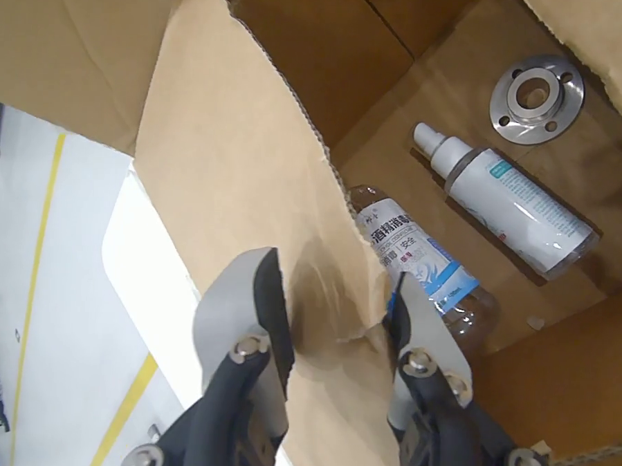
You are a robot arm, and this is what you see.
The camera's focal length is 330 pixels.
How wide do my fingers need to spread to hold the round metal flange at (536, 102)?
5.8 centimetres.
Of the round metal flange at (536, 102) and the brown corrugated cardboard box at (47, 13), which is a longer way from the camera?
The round metal flange.
Report the depth value at the small spray bottle at (527, 206).
20.3 centimetres.
